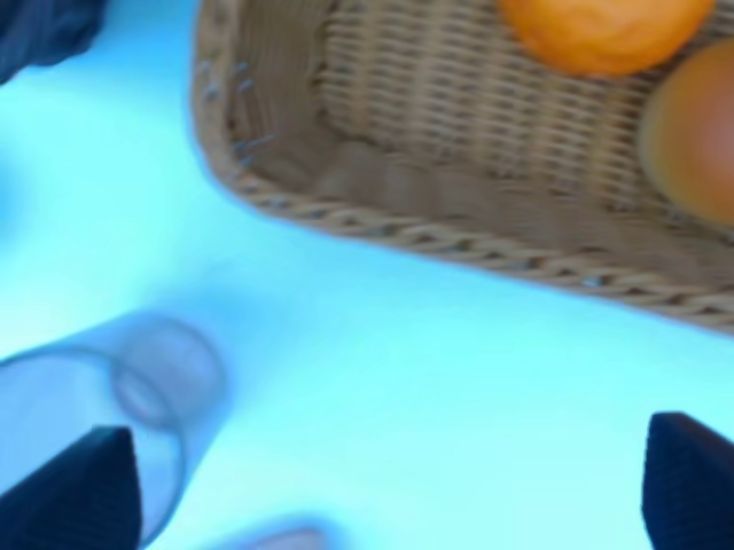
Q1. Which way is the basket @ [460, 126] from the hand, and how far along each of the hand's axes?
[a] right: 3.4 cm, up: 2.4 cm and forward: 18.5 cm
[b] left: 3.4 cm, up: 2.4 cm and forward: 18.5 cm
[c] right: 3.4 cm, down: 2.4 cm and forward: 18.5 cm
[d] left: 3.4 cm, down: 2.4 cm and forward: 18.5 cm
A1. a

